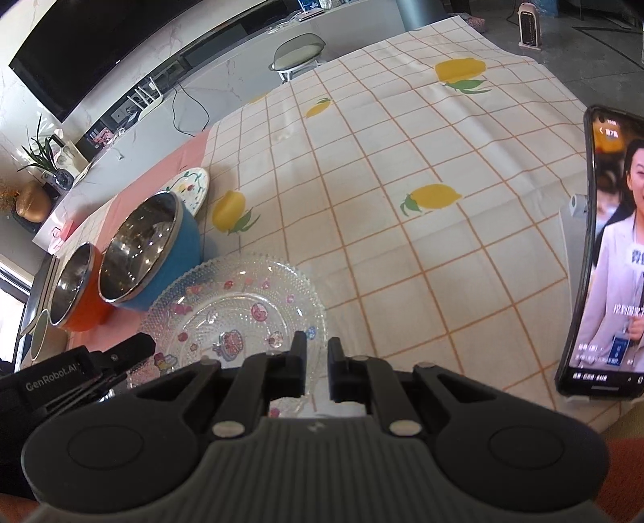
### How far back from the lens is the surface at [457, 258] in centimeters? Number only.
20.0

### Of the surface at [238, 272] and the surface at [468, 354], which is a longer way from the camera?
surface at [238, 272]

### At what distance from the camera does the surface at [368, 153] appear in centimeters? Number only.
28.8

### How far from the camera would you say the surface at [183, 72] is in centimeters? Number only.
141.6

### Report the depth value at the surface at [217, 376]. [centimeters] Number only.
8.2

